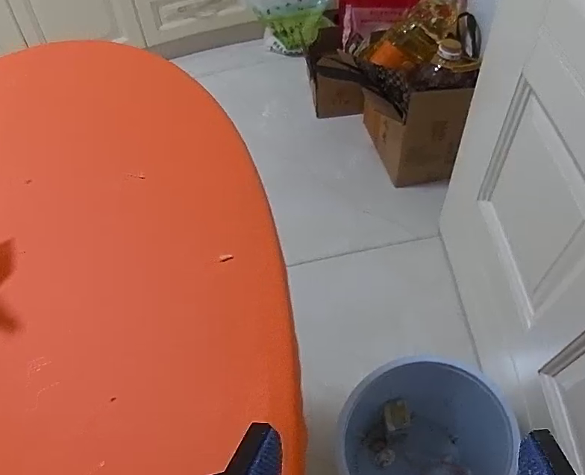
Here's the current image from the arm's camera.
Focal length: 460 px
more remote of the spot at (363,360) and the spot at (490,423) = spot at (363,360)
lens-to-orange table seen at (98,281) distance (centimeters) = 20
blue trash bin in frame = Yes.
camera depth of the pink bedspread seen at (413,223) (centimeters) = Not visible.
